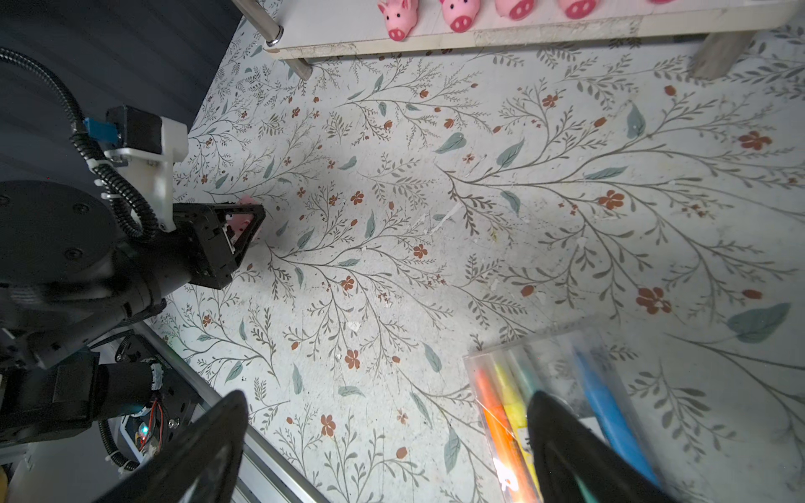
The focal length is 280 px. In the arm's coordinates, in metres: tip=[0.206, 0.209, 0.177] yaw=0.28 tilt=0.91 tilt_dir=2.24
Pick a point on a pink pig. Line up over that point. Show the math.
Pink pig: at (403, 18)
Spot straight below the gripper: (467, 376)
Error right in the picture ≈ -0.014 m
Error up in the picture ≈ 0.293 m
Picture right, in the arm's axes = (cos(yaw), sin(yaw)) = (cos(0.28), sin(0.28)) = (0.961, 0.276)
Picture up, in the arm's axes = (-sin(yaw), cos(yaw)) = (-0.276, 0.961)
Move = error right × picture right + error up × picture up = -0.014 × (0.961, 0.276) + 0.293 × (-0.276, 0.961) = (-0.094, 0.278) m
New position = tip + move = (0.206, 0.209) + (-0.094, 0.278) = (0.112, 0.487) m
Distance to move = √((-0.094)² + 0.278²) = 0.293 m
Lined up already (within 0.02 m)? 0.293 ≥ 0.02, so no
